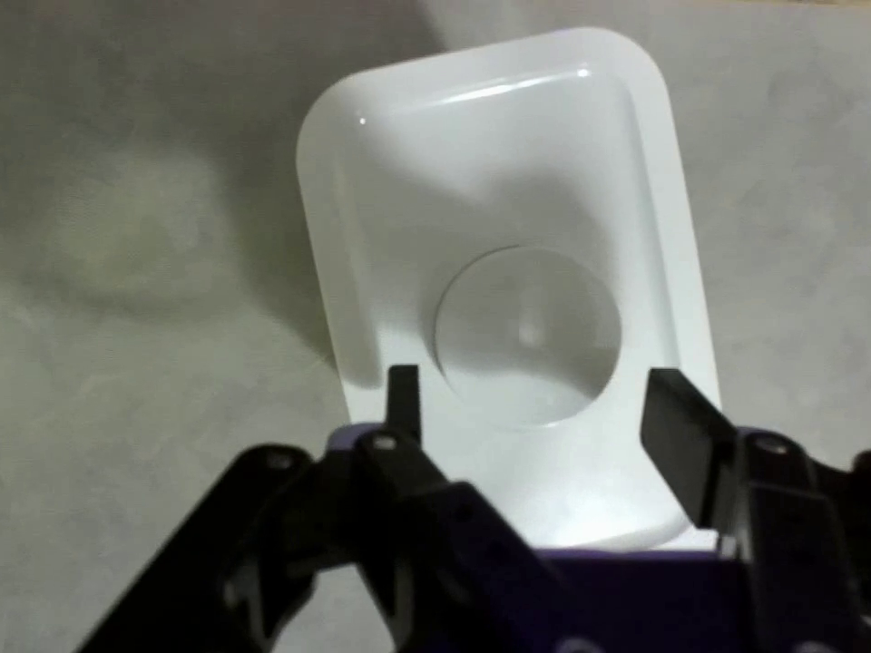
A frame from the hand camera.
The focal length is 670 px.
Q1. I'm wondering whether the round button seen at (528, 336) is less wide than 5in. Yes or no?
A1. yes

